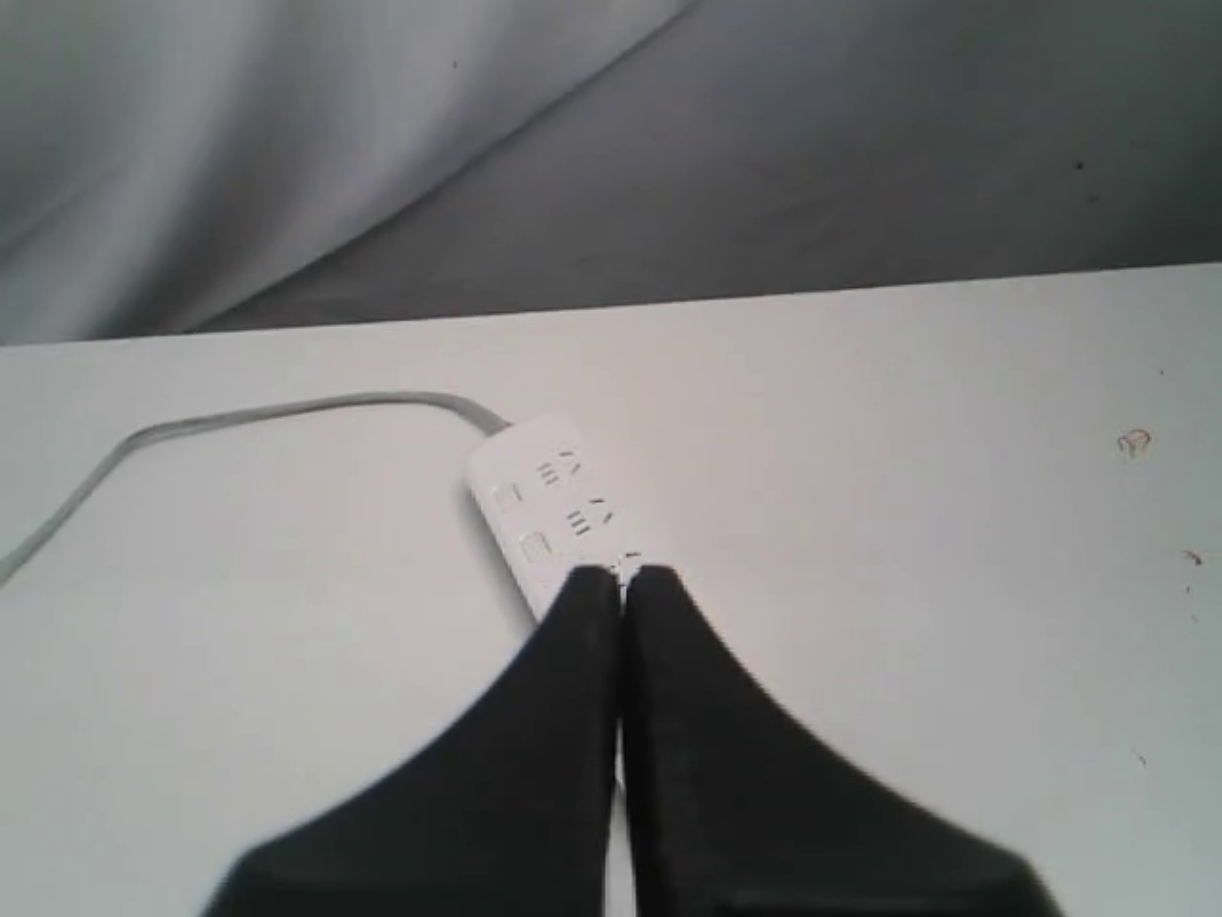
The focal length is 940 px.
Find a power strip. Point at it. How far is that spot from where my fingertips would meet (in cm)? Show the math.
Where the fingertips would meet: pixel (622, 683), depth ≈ 12.0 cm
Power strip: pixel (554, 514), depth ≈ 49.5 cm
Forward = object depth − fingertip depth = 49.5 − 12.0 = 37.5 cm
Right of the fingertips ≈ -3.1 cm
Down from the fingertips ≈ 1.7 cm
Straight-line distance = √(forward² + right² + down²) = √(37.5² + (-3.1)² + 1.7²) = 37.7 cm
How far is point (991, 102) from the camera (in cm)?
79.1
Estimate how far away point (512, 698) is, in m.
0.083
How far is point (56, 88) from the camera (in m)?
0.880
